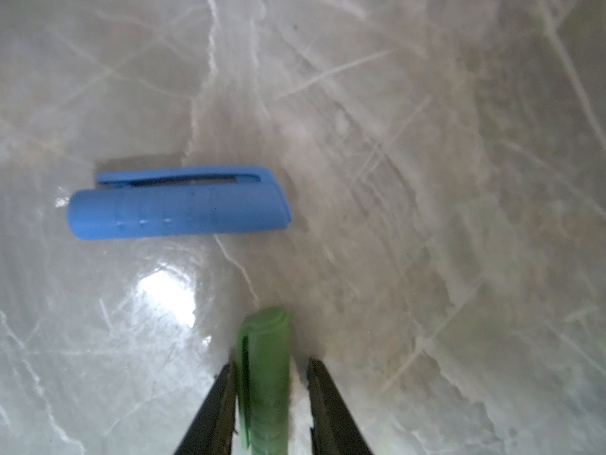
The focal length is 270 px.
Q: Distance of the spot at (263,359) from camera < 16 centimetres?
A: Yes
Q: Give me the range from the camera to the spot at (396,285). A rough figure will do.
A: 9 centimetres
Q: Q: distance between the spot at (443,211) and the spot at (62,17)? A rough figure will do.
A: 12 centimetres
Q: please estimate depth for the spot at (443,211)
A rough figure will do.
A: 9 centimetres
